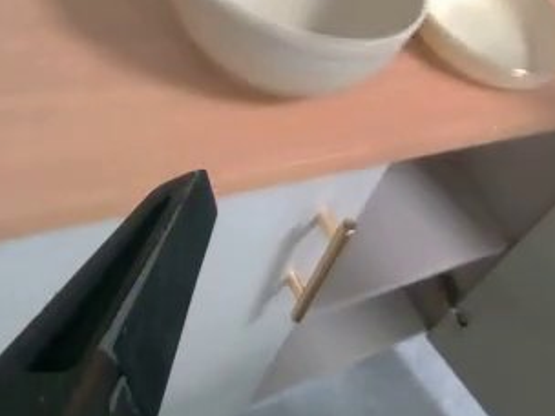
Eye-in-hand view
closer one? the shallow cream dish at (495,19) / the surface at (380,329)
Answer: The shallow cream dish at (495,19).
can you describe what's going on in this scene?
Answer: a dark, pointed gripper finger comes in from the lower left, near a pale cabinet with a gold-coloured bar handle. to the right, part of the cabinet is open, showing a mostly empty interior with a shelf. on the pinkish-orange countertop above sit a white bowl and a shallow cream dish, both cut off by the frame.
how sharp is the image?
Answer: a bit soft and blurry
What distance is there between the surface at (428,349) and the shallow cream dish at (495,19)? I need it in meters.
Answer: ~0.822 m.
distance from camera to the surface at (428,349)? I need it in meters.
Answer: ~1.136 m.
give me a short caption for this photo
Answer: a dark gripper reaches toward a cabinet with its door open beneath a countertop.
